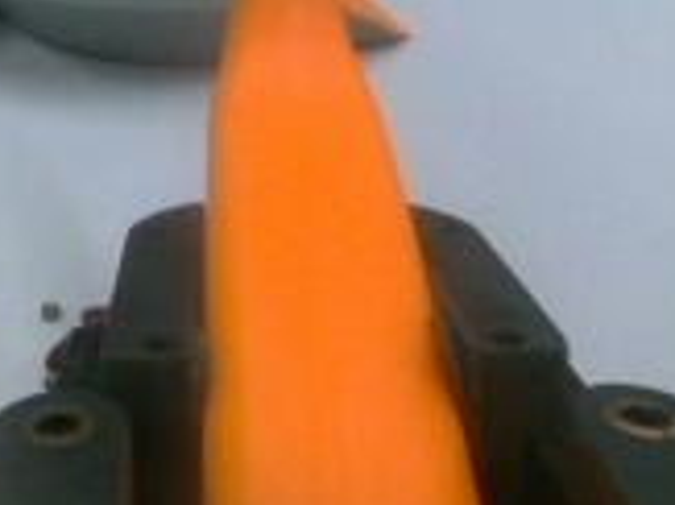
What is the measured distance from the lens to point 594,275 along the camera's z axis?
0.239m

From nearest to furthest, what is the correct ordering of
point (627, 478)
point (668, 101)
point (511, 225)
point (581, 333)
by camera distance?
point (627, 478)
point (581, 333)
point (511, 225)
point (668, 101)

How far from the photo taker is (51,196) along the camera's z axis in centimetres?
25.5

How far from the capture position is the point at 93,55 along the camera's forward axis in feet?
1.037

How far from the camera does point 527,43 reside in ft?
1.086

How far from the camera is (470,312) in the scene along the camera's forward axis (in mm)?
85

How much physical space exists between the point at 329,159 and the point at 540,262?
154 millimetres

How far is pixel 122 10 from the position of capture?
0.285 meters

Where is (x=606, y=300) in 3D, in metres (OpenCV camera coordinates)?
(0.065, 0.011, 0.232)

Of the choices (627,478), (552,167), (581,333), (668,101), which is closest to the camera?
(627,478)

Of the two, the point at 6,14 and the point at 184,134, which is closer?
the point at 184,134

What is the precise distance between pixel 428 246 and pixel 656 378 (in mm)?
133

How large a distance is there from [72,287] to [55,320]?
0.041ft

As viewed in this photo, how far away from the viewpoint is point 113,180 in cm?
26.2

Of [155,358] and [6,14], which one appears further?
[6,14]

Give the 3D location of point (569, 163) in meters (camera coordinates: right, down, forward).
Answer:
(0.067, -0.026, 0.275)

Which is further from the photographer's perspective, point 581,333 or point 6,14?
point 6,14

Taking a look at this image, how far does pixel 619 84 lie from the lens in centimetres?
31.0

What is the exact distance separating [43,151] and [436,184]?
12.1 centimetres

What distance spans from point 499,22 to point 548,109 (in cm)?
6.2

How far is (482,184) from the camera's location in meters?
0.267

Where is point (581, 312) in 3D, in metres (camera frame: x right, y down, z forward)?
(0.058, 0.014, 0.228)

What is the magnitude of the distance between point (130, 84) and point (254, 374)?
0.243 m
